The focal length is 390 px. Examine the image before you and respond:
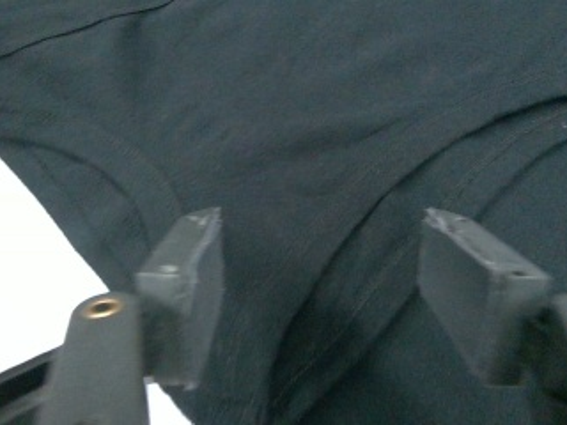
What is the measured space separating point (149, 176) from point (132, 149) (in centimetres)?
1.7

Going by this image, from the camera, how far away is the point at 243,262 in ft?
0.519

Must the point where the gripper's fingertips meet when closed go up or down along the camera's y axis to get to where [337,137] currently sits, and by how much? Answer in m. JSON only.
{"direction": "up", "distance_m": 0.041}

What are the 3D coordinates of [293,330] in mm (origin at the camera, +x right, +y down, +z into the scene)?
(4, 45, 147)

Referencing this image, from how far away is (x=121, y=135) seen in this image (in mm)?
182

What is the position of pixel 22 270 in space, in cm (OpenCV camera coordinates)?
(-11.0, 2.4, 16.2)

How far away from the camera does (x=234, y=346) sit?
0.145m

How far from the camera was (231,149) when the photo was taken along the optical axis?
17.7 cm

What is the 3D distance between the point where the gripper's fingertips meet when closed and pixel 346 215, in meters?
0.054

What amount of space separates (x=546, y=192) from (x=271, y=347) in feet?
0.440

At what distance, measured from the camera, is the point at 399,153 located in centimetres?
17.3

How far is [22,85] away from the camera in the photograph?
0.194 metres

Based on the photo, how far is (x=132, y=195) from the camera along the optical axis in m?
0.170

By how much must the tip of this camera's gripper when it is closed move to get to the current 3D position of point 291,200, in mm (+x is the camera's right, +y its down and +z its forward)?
(-7, -11, 55)

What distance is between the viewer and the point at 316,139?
178 mm

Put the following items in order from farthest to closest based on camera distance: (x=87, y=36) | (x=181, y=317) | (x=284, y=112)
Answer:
1. (x=87, y=36)
2. (x=284, y=112)
3. (x=181, y=317)

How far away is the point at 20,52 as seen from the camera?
0.663ft

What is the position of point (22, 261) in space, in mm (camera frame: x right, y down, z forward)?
(-111, 21, 163)

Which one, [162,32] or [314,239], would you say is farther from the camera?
[162,32]

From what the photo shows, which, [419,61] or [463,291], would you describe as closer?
[463,291]

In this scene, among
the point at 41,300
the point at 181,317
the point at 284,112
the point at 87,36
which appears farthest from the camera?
the point at 87,36

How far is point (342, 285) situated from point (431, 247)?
6.6 centimetres

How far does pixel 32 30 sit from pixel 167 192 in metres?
0.128

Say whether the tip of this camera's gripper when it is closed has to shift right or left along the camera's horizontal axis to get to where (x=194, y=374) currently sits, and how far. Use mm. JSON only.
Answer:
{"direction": "left", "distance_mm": 27}

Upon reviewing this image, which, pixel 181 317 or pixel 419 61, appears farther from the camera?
pixel 419 61

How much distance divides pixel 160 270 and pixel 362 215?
110 millimetres

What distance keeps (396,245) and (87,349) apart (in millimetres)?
127
